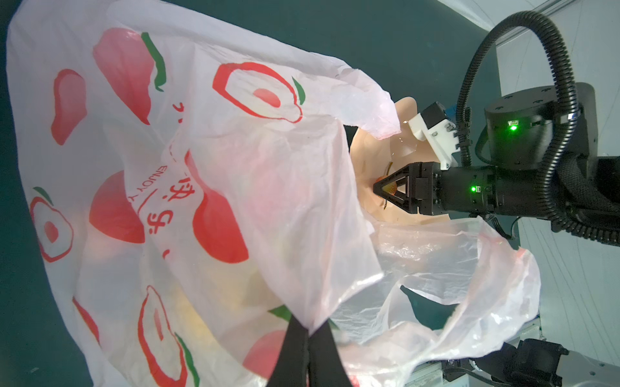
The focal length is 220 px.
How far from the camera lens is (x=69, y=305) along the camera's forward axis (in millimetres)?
184

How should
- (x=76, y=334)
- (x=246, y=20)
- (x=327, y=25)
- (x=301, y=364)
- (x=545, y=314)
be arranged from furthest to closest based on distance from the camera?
(x=545, y=314) → (x=327, y=25) → (x=246, y=20) → (x=76, y=334) → (x=301, y=364)

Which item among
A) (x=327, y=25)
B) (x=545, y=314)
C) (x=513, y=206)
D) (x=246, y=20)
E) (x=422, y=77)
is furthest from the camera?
(x=545, y=314)

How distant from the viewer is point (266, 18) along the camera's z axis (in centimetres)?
32.5

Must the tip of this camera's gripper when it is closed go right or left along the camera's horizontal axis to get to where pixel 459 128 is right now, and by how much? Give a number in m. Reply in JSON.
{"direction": "right", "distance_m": 0.191}

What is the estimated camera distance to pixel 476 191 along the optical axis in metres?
0.245

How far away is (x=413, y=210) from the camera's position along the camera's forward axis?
0.960 feet

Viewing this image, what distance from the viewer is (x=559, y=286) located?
1.835 ft

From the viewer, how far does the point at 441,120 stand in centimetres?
28.8

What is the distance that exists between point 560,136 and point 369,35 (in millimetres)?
347

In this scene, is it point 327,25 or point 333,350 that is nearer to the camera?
point 333,350

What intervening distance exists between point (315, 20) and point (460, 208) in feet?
1.151

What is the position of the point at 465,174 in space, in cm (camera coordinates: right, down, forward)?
(19.3, -1.9, 25.7)

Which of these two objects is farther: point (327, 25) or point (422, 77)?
point (422, 77)

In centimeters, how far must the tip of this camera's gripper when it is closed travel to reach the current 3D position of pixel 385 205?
31.8

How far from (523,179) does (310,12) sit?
369 mm

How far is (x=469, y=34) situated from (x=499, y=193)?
585 mm

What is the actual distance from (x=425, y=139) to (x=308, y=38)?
0.799 feet

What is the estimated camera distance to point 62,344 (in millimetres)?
206

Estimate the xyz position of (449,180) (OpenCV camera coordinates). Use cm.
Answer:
(18.2, -1.3, 27.1)

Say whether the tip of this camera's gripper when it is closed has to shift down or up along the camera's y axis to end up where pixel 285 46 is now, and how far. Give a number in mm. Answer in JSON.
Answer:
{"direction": "up", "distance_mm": 258}

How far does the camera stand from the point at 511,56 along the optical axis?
2.147ft

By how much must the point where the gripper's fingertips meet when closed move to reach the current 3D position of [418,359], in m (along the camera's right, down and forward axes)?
(0.072, 0.046, 0.040)

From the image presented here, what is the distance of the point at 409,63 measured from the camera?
0.462 meters

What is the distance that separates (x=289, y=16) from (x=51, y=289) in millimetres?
431

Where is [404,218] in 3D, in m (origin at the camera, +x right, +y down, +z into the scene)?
(0.176, 0.044, 0.378)

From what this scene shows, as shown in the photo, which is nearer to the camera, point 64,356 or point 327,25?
point 64,356
